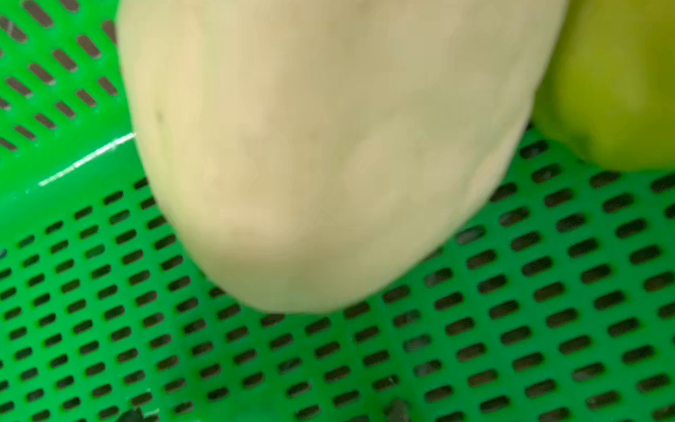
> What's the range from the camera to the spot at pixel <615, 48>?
0.078 m
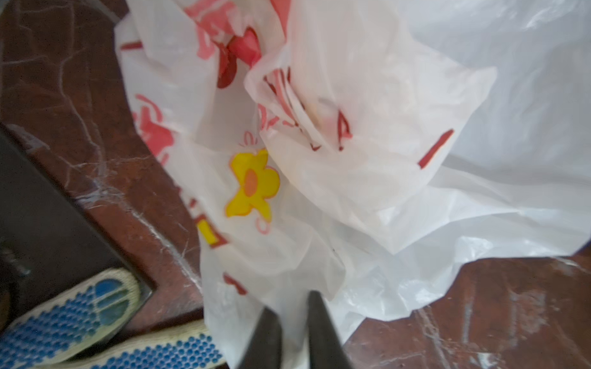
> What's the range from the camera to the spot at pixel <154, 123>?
0.066 m
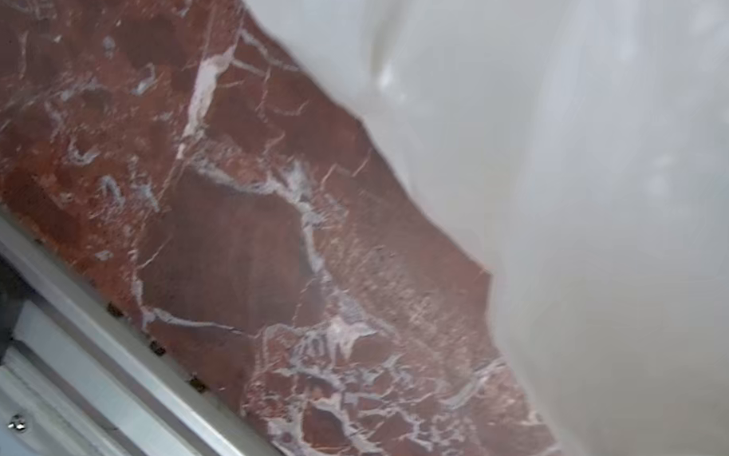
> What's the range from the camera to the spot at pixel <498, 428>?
0.218 m
